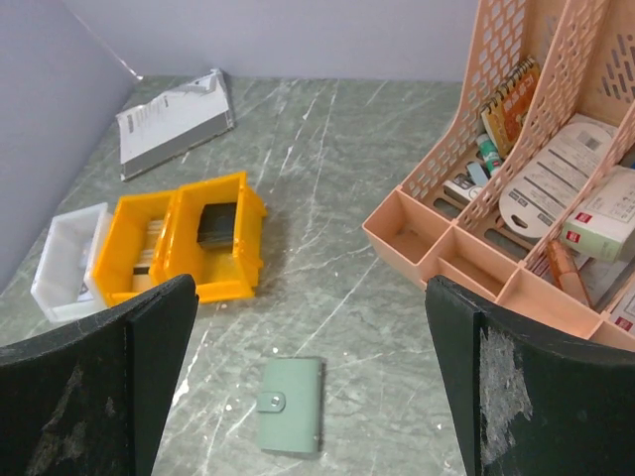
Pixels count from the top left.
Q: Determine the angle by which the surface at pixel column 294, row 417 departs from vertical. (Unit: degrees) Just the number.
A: 84
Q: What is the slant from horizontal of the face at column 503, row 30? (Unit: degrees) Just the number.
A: 90
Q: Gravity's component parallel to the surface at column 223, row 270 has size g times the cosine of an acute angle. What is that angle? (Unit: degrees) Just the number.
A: 90
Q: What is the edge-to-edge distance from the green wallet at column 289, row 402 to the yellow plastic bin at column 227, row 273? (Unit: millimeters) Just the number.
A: 89
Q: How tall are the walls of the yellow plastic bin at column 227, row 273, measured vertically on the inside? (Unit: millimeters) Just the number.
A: 76
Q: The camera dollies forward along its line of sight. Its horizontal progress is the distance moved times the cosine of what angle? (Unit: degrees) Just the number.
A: 57
